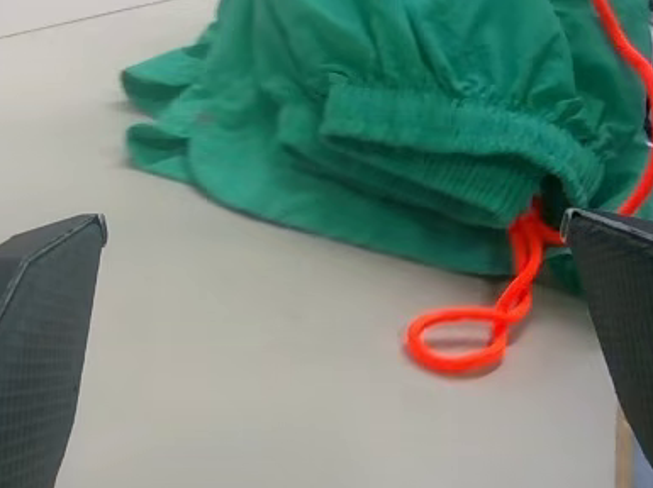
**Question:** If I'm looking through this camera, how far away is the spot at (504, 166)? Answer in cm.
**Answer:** 25.7

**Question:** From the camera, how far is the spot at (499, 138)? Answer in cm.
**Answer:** 25.0

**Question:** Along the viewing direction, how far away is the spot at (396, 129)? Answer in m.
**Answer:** 0.255

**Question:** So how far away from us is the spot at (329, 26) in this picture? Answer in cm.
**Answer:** 26.0

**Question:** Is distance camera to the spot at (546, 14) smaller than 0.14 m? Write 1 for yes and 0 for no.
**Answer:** 0

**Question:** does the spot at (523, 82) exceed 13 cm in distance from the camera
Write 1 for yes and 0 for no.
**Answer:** 1

